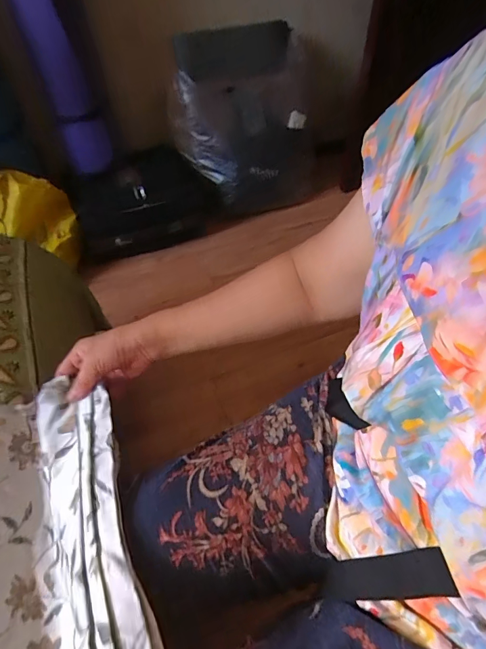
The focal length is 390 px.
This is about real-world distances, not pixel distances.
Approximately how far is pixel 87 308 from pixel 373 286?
2.445ft

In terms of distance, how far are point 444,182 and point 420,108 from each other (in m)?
0.061

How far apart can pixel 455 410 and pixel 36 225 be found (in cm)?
132.0

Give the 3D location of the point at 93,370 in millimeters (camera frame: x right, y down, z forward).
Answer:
(-177, 55, 455)

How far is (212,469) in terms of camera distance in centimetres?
38.3

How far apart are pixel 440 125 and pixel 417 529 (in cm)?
29.2

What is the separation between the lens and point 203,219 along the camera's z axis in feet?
4.852

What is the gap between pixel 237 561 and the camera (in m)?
0.355

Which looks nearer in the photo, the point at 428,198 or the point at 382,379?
the point at 428,198

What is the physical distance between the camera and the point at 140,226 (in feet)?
4.511

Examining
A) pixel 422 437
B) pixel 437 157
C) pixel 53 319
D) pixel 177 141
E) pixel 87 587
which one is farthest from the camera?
pixel 177 141

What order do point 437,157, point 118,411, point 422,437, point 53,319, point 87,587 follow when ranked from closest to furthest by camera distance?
1. point 437,157
2. point 422,437
3. point 87,587
4. point 53,319
5. point 118,411

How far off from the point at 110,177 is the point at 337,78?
2.958 feet

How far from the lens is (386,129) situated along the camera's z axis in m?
0.298

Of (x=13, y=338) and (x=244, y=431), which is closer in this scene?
(x=244, y=431)

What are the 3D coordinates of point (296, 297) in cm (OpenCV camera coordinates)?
(6.4, -3.3, 45.9)

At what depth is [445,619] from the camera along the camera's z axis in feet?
0.965

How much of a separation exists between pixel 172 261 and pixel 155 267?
69mm

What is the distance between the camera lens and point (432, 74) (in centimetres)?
26.3

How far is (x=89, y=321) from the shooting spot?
0.909 meters

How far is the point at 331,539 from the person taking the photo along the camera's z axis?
0.372 meters

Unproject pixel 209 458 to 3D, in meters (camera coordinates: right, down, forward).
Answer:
(-0.034, 0.138, 0.396)

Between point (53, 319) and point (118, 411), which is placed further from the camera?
point (118, 411)
